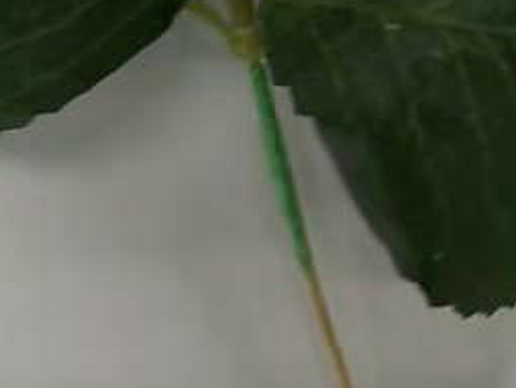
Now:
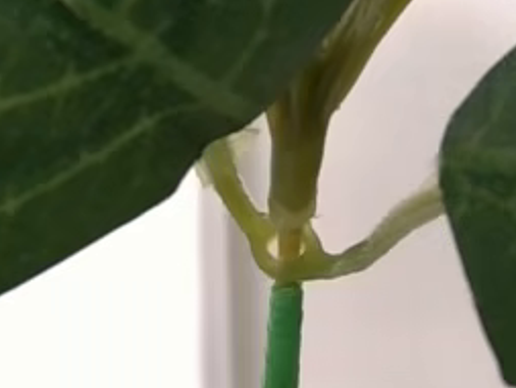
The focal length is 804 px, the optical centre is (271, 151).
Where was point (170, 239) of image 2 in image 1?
out of view
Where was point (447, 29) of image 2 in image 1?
out of view
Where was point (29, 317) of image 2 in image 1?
out of view
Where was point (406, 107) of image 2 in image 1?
out of view
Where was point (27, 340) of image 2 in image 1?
out of view
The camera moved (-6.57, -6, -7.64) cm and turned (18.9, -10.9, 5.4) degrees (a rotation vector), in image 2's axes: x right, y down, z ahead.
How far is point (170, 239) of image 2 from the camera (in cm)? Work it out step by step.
Same point in image 1: out of view, so can't triangulate
Depth by eye ≈ 24.0 cm
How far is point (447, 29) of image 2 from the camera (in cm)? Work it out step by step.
Same point in image 1: out of view, so can't triangulate
Depth by eye ≈ 23.7 cm
